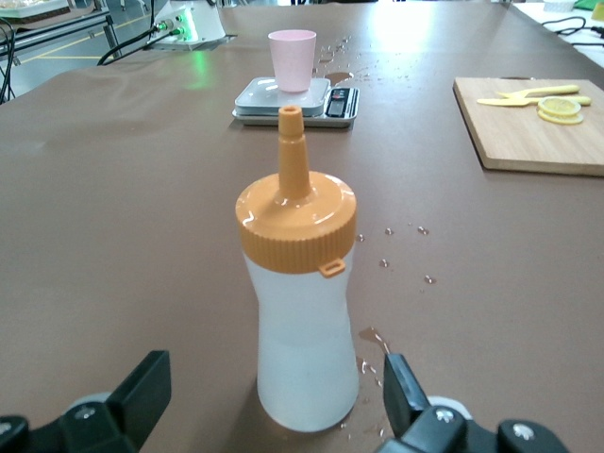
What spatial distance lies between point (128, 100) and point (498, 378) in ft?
2.53

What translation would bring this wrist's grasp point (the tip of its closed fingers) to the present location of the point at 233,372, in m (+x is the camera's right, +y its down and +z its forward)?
(-0.041, 0.047, 0.105)

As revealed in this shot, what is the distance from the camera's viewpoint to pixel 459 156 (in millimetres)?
504

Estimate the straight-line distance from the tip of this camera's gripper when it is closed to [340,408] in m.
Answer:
0.09

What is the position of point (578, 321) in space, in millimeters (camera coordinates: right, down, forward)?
(220, 75, 291)

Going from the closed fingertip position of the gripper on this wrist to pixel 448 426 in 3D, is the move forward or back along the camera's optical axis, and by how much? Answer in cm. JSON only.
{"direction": "back", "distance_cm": 6.5}

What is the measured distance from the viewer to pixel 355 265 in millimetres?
349

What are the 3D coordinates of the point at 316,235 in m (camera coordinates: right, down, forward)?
(0.005, 0.003, 0.142)

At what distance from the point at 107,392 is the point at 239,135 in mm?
419

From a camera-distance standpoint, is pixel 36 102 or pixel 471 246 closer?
pixel 471 246

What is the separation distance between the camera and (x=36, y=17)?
1.55m

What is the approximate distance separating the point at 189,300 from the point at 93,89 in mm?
695

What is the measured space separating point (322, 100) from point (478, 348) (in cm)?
44.8

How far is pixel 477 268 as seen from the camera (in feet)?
1.11

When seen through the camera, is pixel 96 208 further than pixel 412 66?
No

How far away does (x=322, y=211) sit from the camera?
5.86 inches

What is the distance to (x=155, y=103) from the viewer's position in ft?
2.32

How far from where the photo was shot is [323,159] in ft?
1.68

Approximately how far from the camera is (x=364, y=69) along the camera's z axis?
0.83m

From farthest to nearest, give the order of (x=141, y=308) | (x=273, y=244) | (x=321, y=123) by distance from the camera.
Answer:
(x=321, y=123)
(x=141, y=308)
(x=273, y=244)

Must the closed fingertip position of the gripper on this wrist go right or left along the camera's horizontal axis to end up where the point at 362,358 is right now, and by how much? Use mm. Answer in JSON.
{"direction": "right", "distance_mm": 55}

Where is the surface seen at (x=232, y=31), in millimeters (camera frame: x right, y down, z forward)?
(-237, -648, 1197)

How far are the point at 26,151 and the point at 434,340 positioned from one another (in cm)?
64.1

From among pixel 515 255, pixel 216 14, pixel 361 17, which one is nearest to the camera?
pixel 515 255

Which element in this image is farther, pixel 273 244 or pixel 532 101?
pixel 532 101

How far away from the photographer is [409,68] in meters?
0.82

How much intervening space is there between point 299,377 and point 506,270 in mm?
237
